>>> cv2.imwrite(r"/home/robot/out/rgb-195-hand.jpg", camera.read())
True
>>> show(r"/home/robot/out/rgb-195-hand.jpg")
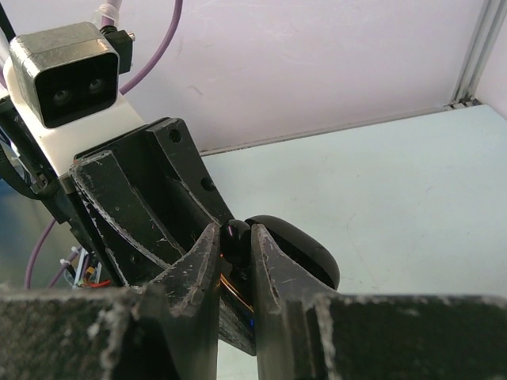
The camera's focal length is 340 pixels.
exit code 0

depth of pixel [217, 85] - 0.72 m
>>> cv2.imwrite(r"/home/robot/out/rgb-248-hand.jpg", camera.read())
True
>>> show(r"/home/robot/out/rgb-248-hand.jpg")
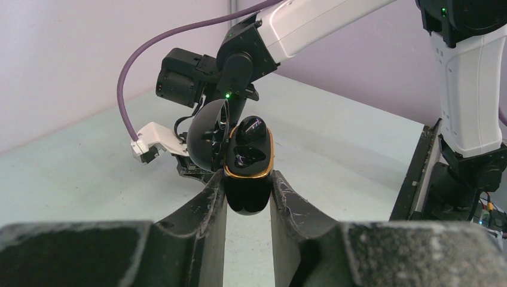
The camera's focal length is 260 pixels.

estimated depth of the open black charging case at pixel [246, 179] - 0.11 m
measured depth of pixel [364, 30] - 0.70 m
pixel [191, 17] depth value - 0.79 m
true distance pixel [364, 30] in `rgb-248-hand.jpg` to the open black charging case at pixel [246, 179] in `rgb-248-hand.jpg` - 0.74 m
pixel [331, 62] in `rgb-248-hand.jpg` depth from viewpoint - 0.80 m
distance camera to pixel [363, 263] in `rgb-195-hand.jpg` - 0.53 m
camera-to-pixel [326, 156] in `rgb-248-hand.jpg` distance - 0.57 m
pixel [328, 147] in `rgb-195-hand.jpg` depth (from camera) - 0.73 m
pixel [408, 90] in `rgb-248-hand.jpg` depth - 0.71 m
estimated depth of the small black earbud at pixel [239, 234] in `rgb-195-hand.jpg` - 0.15 m
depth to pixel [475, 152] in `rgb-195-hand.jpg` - 0.67 m
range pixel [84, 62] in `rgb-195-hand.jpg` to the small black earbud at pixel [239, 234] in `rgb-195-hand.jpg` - 0.10 m
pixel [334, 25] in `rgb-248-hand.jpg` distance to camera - 0.28 m
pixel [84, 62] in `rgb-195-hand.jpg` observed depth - 0.15 m
